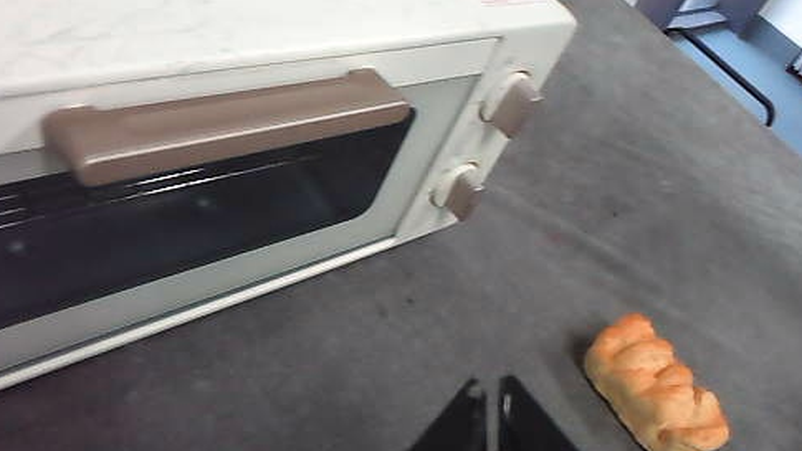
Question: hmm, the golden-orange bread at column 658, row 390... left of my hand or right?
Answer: Right.

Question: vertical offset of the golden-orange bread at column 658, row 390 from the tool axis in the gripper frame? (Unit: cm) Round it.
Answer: Down: 20 cm.

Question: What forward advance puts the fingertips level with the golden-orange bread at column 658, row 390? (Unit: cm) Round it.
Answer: 31 cm.

